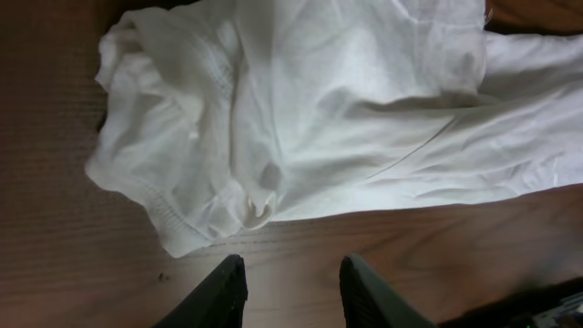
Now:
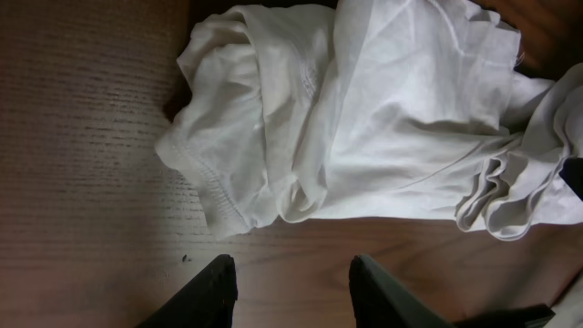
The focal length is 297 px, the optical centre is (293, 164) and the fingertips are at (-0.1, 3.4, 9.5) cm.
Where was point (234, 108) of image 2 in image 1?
[151, 120]
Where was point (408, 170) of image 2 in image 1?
[373, 158]
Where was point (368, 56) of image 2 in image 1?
[291, 41]
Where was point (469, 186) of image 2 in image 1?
[456, 165]
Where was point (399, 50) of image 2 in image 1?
[326, 29]
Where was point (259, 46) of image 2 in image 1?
[153, 52]
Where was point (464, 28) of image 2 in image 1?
out of view
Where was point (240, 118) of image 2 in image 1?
[163, 130]
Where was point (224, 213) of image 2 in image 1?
[175, 229]
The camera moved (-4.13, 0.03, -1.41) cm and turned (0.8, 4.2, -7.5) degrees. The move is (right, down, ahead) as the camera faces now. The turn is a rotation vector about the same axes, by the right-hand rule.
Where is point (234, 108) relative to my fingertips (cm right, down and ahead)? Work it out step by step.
In image 1: (151, 120)
Lens distortion: small
With the camera's turn undone = (151, 120) rotated by (-0.8, -4.2, 7.5) degrees = (131, 102)
Parallax in x = 131 - 234 = -103 px
Pixels from centre = 131 - 293 = -162 px
Depth = (focal length · move right - pixels from centre · move ahead) / parallax = (297 · (-4.13) - (-162) · (-1.41)) / (-103) = (-1226.61 - 228.42) / (-103) = -1455.03 / (-103) = 14.1 cm
Right of the camera = (x - centre x) · depth / focal length = (234 - 293) · 14.1 / 297 = -2.8 cm
Down from the camera = (y - centre y) · depth / focal length = (108 - 164) · 14.1 / 297 = -2.7 cm
Offset = (right, down, depth) - fingertips = (-2.8, -2.7, 14.1) - (-0.1, 3.4, 9.5) = (-2.7, -6.1, 4.6) cm
Between the fingers? no
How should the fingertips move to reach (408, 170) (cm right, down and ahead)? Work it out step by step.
In image 1: (373, 158)
Lens distortion: small
With the camera's turn undone = (373, 158) rotated by (-0.8, -4.2, 7.5) degrees = (350, 171)
Parallax in x = 350 - 408 = -58 px
Pixels from centre = 350 - 293 = 57 px
Depth = (focal length · move right - pixels from centre · move ahead) / parallax = (297 · (-4.13) - 57 · (-1.41)) / (-58) = (-1226.61 - (-80.37)) / (-58) = -1146.24 / (-58) = 19.8 cm
Right of the camera = (x - centre x) · depth / focal length = (408 - 293) · 19.8 / 297 = 7.7 cm
Down from the camera = (y - centre y) · depth / focal length = (170 - 164) · 19.8 / 297 = 0.4 cm
Offset = (right, down, depth) - fingertips = (7.7, 0.4, 19.8) - (-0.1, 3.4, 9.5) = (7.8, -3.0, 10.3) cm
Between the fingers? no
